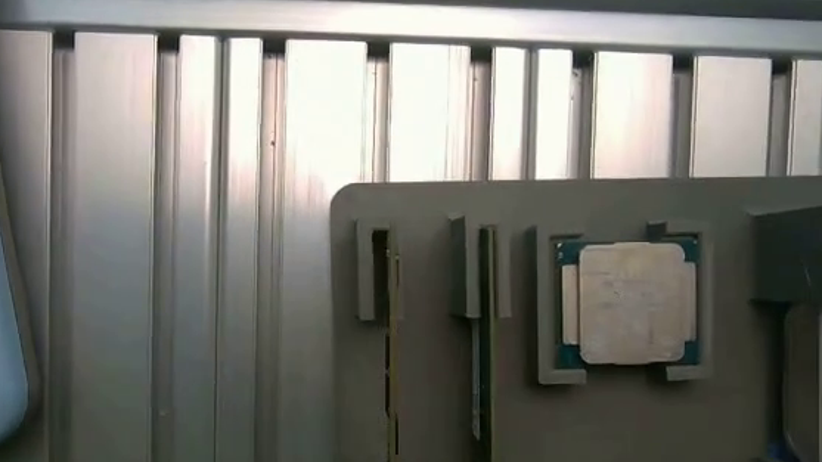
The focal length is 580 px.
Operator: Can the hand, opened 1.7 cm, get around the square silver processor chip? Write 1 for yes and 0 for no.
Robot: 0
